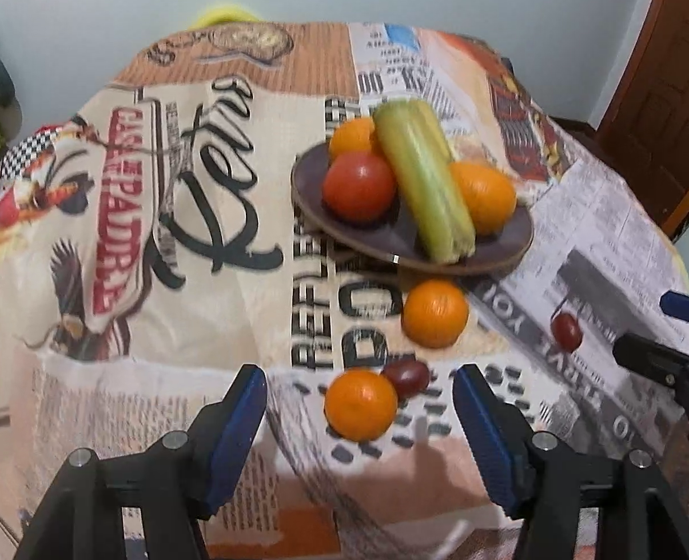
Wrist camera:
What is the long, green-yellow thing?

An ear of corn in its husk

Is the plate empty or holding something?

The plate is holding several pieces of produce.

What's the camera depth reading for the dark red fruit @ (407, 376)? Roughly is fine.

17 cm

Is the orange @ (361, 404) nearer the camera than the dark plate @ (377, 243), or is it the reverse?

the orange

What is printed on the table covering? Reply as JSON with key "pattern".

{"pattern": "newspaper-style print with lettering and pictures"}

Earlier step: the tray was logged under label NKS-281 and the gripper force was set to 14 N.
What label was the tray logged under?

The tray was logged under label NKS-281.

